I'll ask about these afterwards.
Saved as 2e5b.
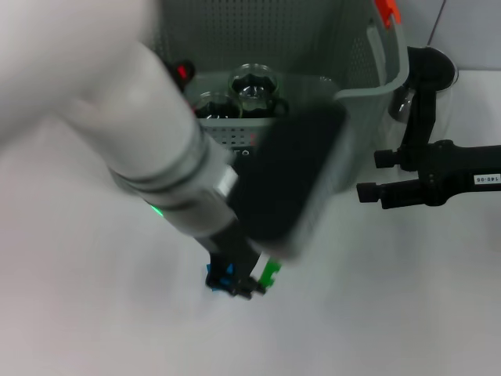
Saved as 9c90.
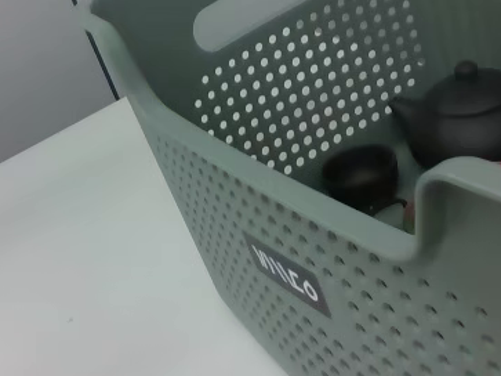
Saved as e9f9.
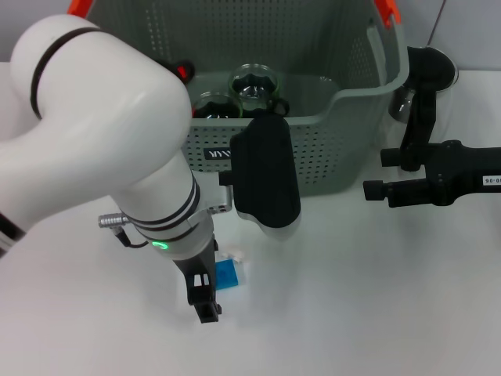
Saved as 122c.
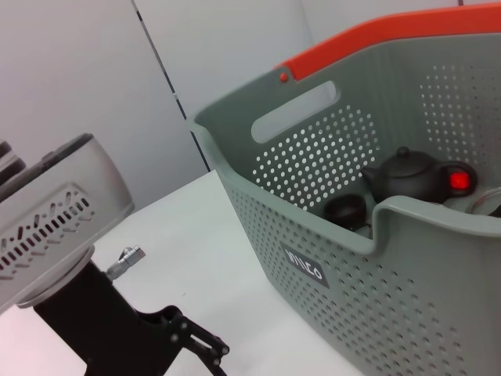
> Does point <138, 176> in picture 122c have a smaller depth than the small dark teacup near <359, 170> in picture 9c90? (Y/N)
N
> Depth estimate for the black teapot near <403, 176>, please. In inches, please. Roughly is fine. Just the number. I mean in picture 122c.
19
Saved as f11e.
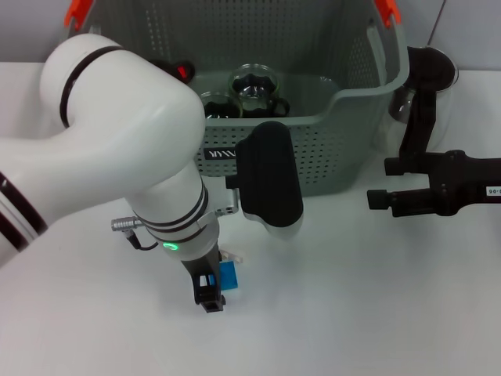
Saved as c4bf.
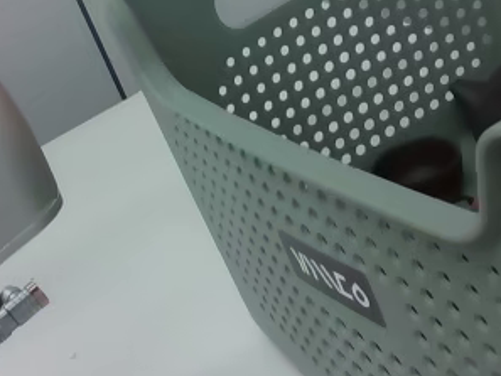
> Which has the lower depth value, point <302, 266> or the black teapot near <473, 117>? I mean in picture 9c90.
point <302, 266>
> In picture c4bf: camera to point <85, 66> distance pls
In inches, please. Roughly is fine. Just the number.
39
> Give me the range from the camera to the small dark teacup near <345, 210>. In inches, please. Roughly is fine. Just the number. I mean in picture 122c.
21
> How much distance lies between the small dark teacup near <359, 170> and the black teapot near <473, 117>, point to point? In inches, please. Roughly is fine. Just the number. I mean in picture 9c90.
3
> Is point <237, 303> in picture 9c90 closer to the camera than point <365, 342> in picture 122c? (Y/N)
N
